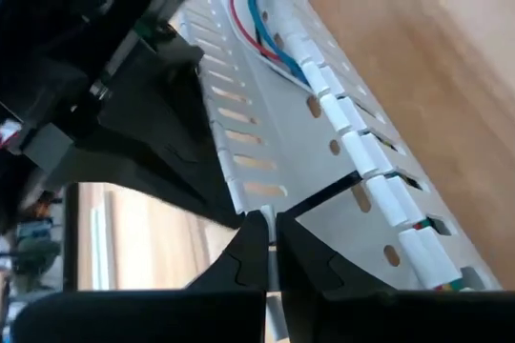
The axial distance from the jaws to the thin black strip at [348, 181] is 25 millimeters.
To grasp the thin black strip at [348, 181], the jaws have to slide right.
